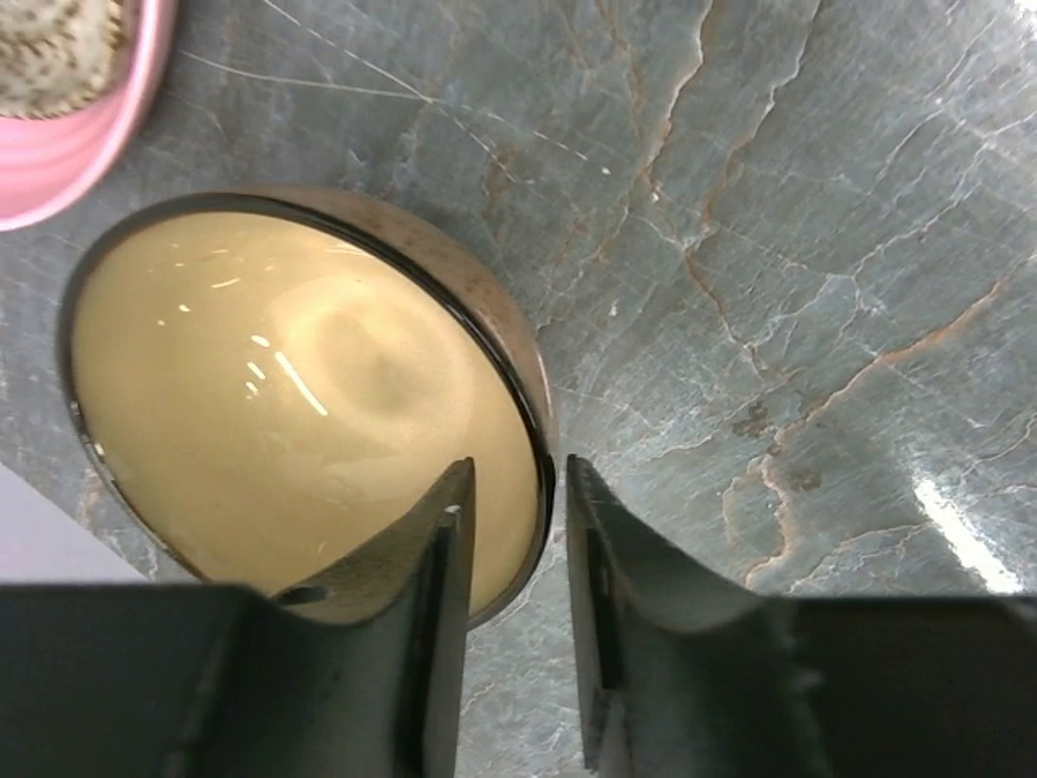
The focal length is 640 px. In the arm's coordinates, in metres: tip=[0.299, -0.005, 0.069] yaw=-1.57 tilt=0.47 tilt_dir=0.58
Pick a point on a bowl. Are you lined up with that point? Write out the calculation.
Bowl: pixel (282, 355)
Where the gripper would land: (525, 461)
Gap right in the picture ~ -0.086 m
Gap up in the picture ~ 0.005 m
Picture right, in the arm's axes = (cos(yaw), sin(yaw)) = (cos(-1.57), sin(-1.57)) = (0.001, -1.000)
Picture up, in the arm's axes = (-sin(yaw), cos(yaw)) = (1.000, 0.001)
Move = gap right * picture right + gap up * picture up = -0.086 * (0.001, -1.000) + 0.005 * (1.000, 0.001) = (0.005, 0.086) m
Target = tip + move = (0.299, -0.005) + (0.005, 0.086) = (0.304, 0.081) m
Length of the move = sqrt(0.005**2 + 0.086**2) = 0.086 m
Lined up (within 0.02 m)? 0.086 >= 0.02, so no
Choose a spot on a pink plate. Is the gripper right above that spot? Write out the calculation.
Pink plate: pixel (52, 158)
Where the gripper would land: (525, 461)
Gap right in the picture ~ -0.155 m
Gap up in the picture ~ 0.061 m
Picture right, in the arm's axes = (cos(yaw), sin(yaw)) = (cos(-1.57), sin(-1.57)) = (0.001, -1.000)
Picture up, in the arm's axes = (-sin(yaw), cos(yaw)) = (1.000, 0.001)
Move = gap right * picture right + gap up * picture up = -0.155 * (0.001, -1.000) + 0.061 * (1.000, 0.001) = (0.061, 0.155) m
Target = tip + move = (0.299, -0.005) + (0.061, 0.155) = (0.360, 0.150) m
Length of the move = sqrt(0.061**2 + 0.155**2) = 0.167 m
Lined up (within 0.02 m)? 0.167 >= 0.02, so no
